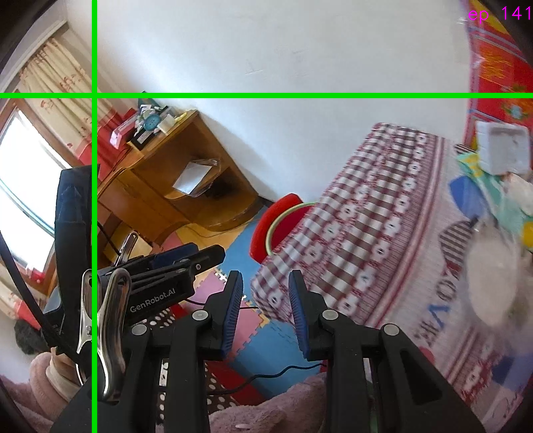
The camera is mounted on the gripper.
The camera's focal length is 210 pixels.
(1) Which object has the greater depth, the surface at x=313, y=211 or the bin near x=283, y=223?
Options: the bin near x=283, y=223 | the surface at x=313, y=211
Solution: the bin near x=283, y=223
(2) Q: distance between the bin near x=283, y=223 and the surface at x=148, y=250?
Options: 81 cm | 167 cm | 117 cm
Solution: 167 cm
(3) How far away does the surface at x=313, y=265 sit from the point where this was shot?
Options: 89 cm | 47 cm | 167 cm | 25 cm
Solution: 25 cm
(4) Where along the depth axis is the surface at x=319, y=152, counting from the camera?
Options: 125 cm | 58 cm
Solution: 58 cm
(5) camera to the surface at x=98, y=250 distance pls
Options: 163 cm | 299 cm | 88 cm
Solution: 163 cm
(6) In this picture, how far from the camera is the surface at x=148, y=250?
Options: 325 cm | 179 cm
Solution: 179 cm
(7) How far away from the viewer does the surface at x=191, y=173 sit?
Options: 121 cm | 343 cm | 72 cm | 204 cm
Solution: 121 cm
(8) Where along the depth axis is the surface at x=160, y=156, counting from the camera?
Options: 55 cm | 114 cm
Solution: 114 cm
